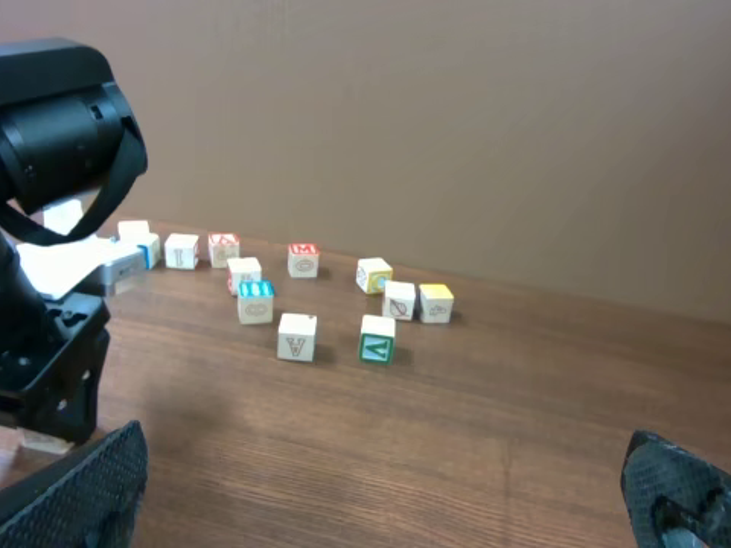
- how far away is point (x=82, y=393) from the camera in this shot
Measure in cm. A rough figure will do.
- 30 centimeters
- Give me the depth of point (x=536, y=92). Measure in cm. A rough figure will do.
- 53 centimeters
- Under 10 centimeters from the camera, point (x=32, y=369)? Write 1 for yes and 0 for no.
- 0
